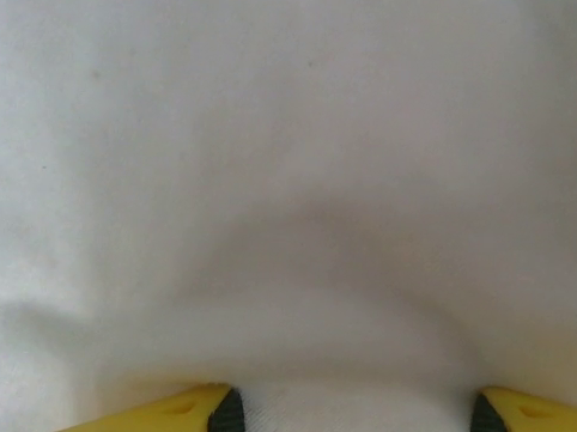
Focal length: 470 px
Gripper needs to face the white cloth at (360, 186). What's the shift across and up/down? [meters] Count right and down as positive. 0.000, -0.044
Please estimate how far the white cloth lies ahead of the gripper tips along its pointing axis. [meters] 0.010
